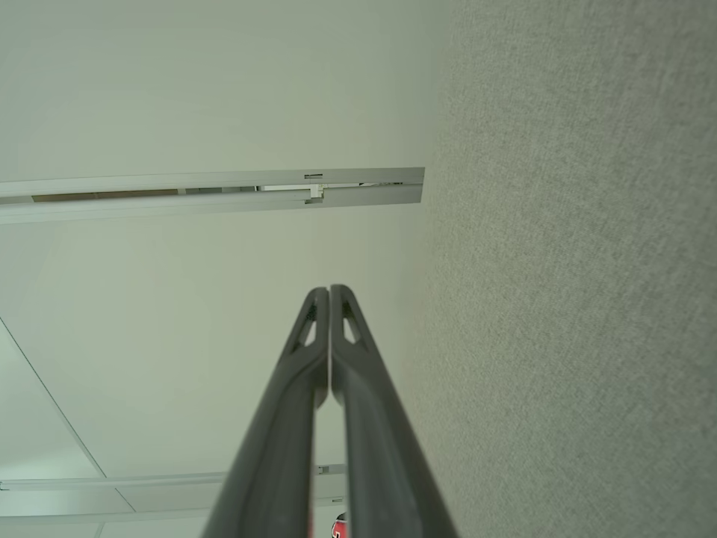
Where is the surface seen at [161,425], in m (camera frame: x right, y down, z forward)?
(-0.585, 0.469, 1.039)

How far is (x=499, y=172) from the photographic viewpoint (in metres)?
0.253

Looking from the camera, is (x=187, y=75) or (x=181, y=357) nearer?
(x=187, y=75)

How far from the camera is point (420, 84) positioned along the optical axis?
64.3 centimetres

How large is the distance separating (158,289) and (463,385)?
717 millimetres

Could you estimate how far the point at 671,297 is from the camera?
5.70 inches

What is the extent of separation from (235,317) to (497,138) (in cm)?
74.9

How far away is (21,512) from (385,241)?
5.597ft

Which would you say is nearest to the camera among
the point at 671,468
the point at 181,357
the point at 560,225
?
the point at 671,468

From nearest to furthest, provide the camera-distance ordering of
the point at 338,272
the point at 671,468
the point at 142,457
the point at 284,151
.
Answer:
1. the point at 671,468
2. the point at 284,151
3. the point at 338,272
4. the point at 142,457

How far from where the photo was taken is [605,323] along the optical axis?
6.87 inches

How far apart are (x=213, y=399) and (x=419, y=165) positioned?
2.702ft

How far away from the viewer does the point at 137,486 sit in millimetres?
1188

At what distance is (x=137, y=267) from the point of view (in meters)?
0.756

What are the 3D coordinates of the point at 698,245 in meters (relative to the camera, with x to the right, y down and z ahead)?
(0.116, -0.008, 0.135)

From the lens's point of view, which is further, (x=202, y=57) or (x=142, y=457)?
(x=142, y=457)

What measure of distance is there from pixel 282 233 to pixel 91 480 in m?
1.156

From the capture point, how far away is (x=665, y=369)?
14.8 cm

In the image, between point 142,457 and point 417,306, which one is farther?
point 142,457

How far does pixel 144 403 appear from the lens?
0.980 m

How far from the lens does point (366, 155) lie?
0.697m

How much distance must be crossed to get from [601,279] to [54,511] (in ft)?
6.111

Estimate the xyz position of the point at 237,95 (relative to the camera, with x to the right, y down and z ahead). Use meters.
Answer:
(-0.206, -0.298, 0.610)
